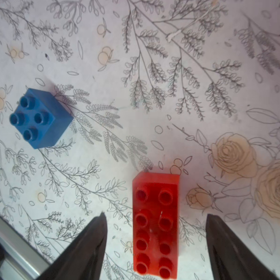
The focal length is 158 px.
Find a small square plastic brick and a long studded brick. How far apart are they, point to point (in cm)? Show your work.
Small square plastic brick: at (40, 118), depth ~ 11.8 cm
Long studded brick: at (155, 225), depth ~ 10.5 cm
Gap across the image ~ 11.0 cm
Depth gap = 11.8 - 10.5 = 1.3 cm
Straight-line distance = sqrt(gap across the image**2 + depth gap**2) = sqrt(11.0**2 + 1.3**2) = 11.1 cm
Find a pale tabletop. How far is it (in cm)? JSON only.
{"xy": [249, 61], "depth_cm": 10.4}
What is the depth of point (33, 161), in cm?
14.6
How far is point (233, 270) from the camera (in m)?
0.069
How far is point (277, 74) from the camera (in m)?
0.101
